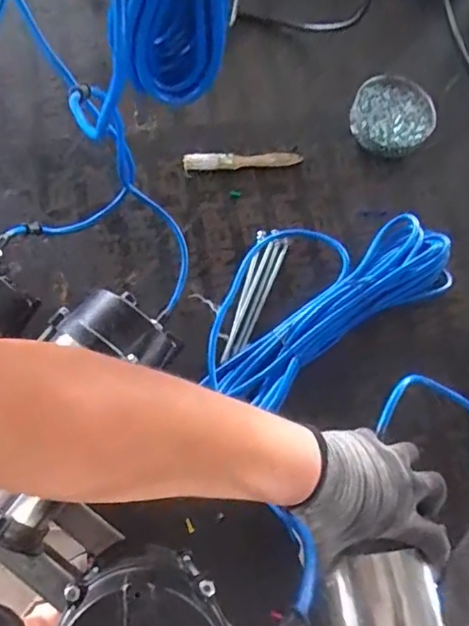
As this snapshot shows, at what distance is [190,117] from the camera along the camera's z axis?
75.6cm

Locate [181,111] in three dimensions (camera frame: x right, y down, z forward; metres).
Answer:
(-0.074, -0.270, 0.757)

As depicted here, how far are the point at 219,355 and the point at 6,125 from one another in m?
0.446

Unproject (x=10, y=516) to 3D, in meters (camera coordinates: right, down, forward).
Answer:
(-0.201, 0.182, 0.455)

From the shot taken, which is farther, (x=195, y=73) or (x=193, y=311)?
(x=193, y=311)

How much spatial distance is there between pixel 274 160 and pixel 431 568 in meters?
0.509

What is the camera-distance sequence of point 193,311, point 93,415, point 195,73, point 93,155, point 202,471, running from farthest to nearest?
point 93,155 > point 193,311 > point 195,73 > point 202,471 > point 93,415

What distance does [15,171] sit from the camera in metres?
0.713

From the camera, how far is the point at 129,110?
731mm

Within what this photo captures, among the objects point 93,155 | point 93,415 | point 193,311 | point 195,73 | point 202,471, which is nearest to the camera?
point 93,415

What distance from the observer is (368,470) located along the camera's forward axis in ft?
1.475

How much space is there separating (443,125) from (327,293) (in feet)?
0.972

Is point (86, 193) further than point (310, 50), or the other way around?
point (310, 50)

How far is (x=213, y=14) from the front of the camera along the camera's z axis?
337 mm

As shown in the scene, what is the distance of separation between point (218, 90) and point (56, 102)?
22.3 cm

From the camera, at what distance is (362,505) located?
1.410 ft

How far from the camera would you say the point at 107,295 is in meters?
0.545

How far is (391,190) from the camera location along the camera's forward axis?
2.438ft

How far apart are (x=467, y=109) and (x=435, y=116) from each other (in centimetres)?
3.9

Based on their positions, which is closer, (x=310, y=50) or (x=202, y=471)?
(x=202, y=471)

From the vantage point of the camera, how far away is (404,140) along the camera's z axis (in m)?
0.762

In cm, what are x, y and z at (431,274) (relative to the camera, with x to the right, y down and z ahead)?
(23.0, -4.3, 67.1)

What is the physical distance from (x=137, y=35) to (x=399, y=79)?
1.790 ft
